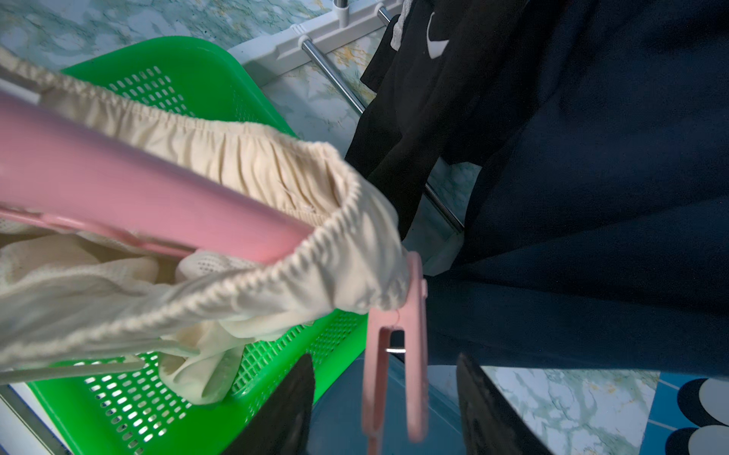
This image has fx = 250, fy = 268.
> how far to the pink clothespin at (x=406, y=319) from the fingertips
2.0 centimetres
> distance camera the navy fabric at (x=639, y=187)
15.0 centimetres
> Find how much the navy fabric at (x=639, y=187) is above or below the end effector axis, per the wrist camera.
3.9 centimetres up
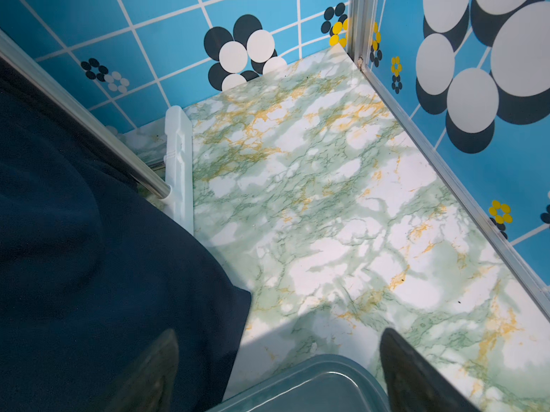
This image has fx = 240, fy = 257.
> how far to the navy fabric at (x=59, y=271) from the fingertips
16.3 centimetres
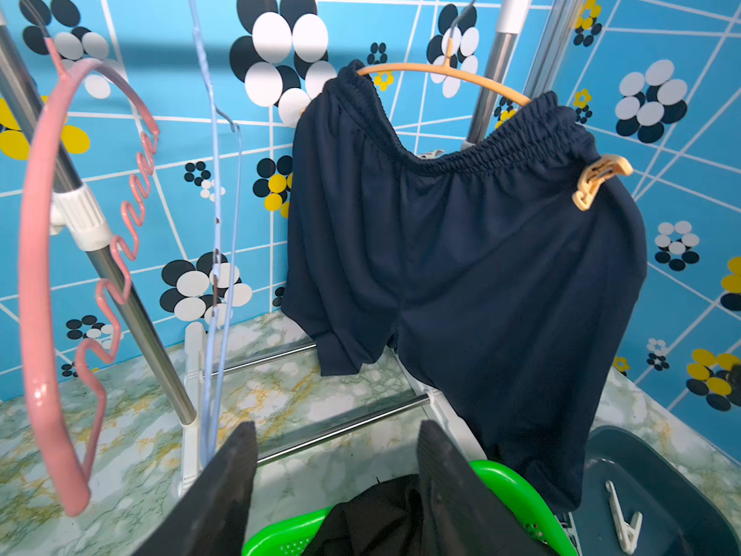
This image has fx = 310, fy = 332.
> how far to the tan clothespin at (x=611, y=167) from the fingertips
27.3 centimetres
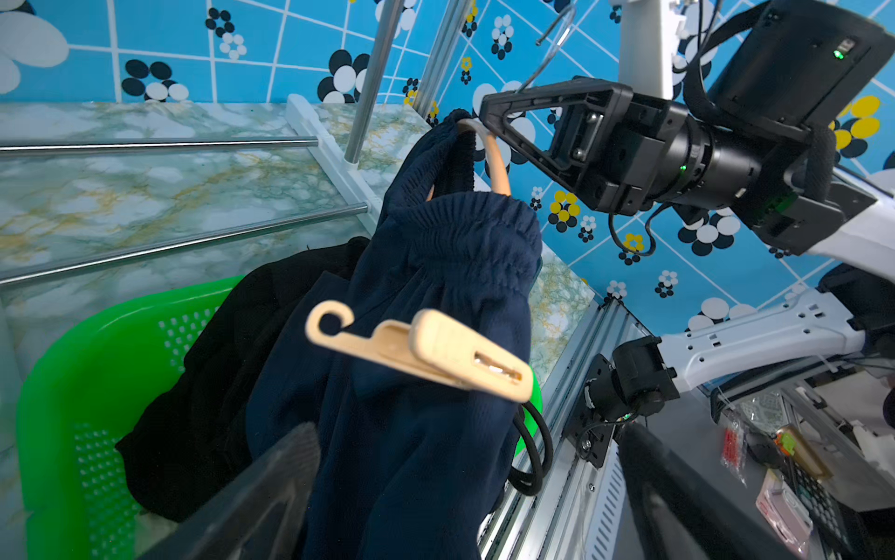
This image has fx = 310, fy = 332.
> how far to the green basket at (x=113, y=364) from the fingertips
30.0 centimetres
